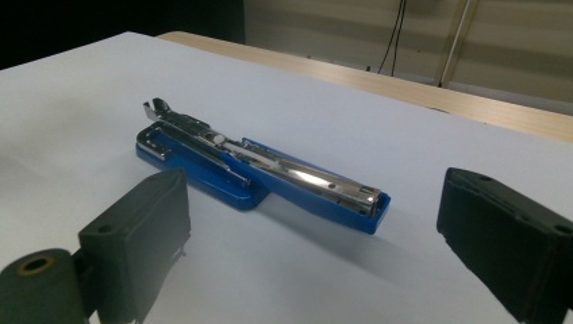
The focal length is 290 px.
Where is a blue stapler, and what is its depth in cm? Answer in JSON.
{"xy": [237, 169], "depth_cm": 20.6}
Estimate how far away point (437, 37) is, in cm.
122.6
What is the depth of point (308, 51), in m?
1.533
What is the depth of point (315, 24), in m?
1.437
